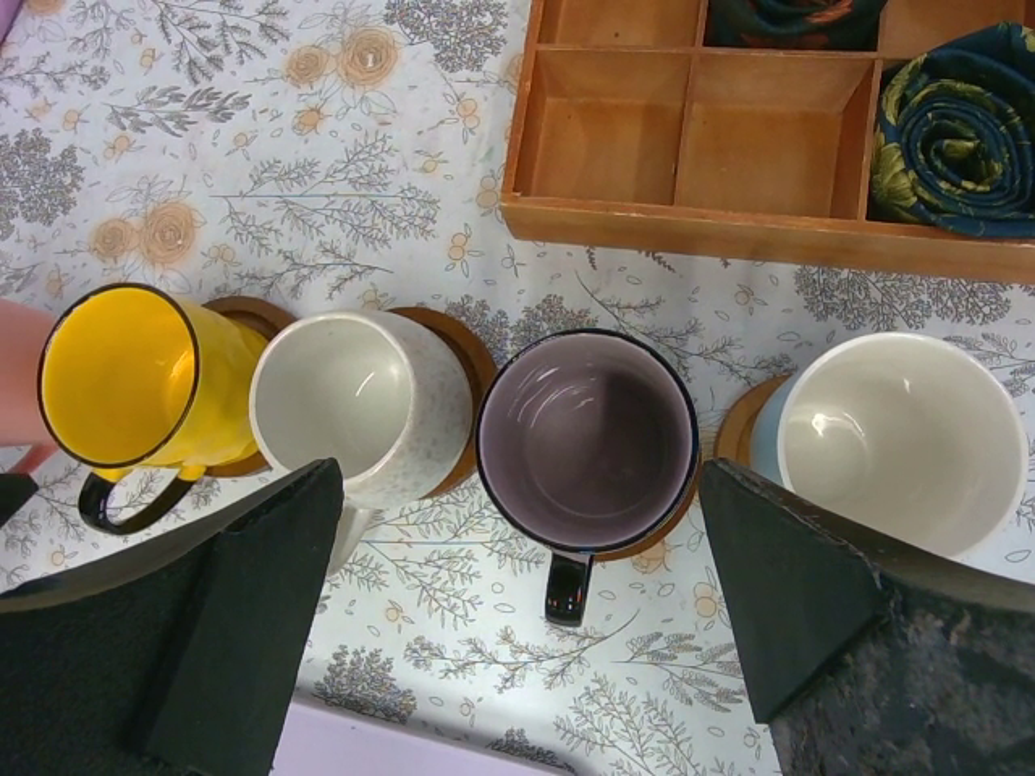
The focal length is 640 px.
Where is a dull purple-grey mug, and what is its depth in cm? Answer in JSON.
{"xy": [587, 440], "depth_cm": 33.4}
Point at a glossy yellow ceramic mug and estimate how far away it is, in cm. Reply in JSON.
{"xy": [146, 371], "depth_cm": 35.0}
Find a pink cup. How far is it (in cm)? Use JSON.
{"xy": [26, 327], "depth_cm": 35.0}
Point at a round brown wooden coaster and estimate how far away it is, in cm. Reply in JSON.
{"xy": [256, 314], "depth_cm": 37.5}
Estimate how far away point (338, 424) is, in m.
0.334
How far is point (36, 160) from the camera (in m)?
0.432
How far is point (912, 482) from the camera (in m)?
0.271
